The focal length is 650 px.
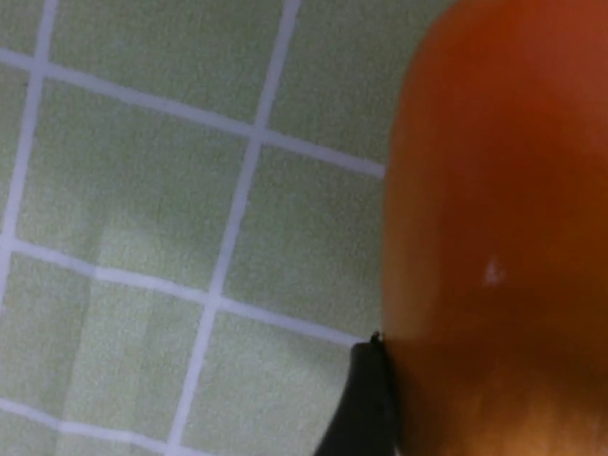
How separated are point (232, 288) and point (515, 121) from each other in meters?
0.076

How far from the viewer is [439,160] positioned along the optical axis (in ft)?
0.347

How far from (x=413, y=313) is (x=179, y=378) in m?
0.072

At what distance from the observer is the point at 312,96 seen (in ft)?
0.451

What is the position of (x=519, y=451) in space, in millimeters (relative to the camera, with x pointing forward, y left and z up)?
(93, -31, -32)

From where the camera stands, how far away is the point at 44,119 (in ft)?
0.464

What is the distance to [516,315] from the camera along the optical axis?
9.3 cm

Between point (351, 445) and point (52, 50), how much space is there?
0.338ft

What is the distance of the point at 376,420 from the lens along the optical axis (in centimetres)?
8.9

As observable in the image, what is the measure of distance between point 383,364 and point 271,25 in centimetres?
7.3

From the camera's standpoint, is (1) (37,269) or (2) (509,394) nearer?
(2) (509,394)

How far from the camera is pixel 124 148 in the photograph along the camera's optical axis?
142 mm

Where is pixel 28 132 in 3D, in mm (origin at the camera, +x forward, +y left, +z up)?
(142, 60, 21)

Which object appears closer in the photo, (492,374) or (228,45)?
(492,374)

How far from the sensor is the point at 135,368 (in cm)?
15.4

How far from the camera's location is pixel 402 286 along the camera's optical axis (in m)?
0.109
